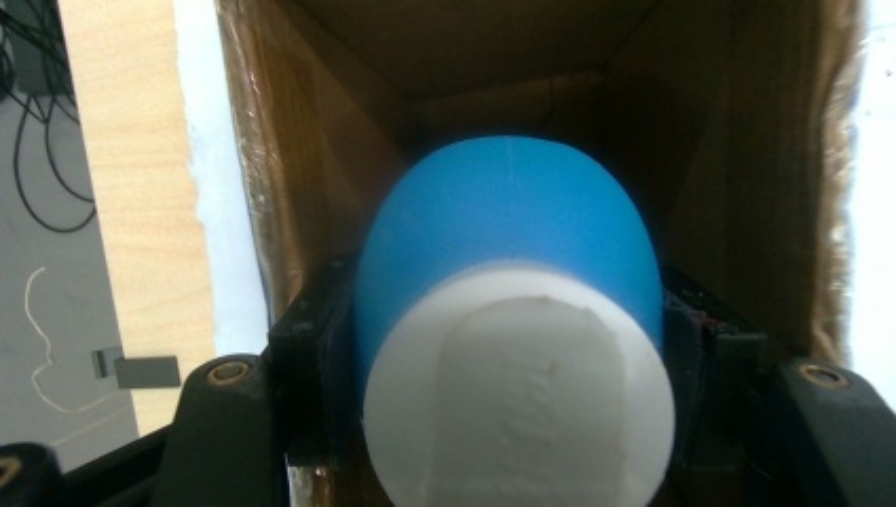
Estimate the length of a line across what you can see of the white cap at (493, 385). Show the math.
True span ≈ 4.0 cm
Endpoints: (368, 385), (668, 385)
Span in the image = 668 - 368 = 300 px
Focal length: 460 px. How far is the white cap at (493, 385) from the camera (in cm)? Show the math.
Depth = focal length · true span / span in the image = 460 · 4.0 / 300 = 6.1 cm
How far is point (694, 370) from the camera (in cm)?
7.5
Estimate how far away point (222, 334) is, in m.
0.29
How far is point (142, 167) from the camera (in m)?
0.28
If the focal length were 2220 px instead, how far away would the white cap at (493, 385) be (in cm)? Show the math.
Depth = focal length · true span / span in the image = 2220 · 4.0 / 300 = 29.6 cm
